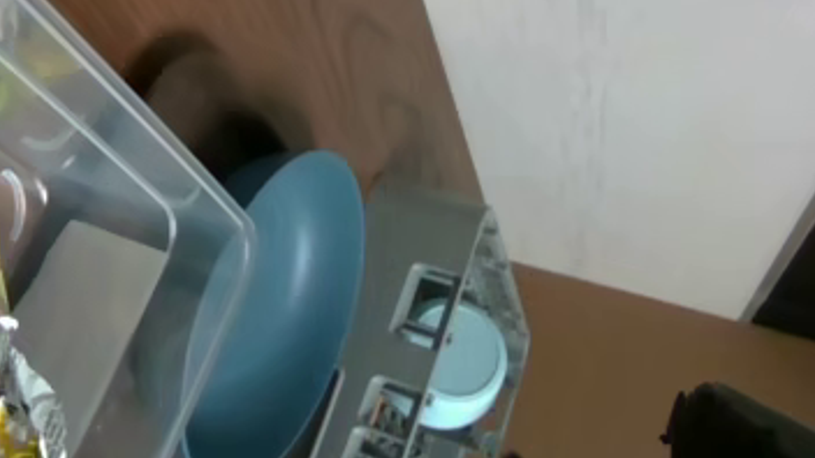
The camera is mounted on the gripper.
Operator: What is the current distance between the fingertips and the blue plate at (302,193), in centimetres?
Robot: Close to 38.2cm.
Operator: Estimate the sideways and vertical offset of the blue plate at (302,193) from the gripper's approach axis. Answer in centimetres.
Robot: It's 0.9cm left and 15.7cm down in the gripper's frame.
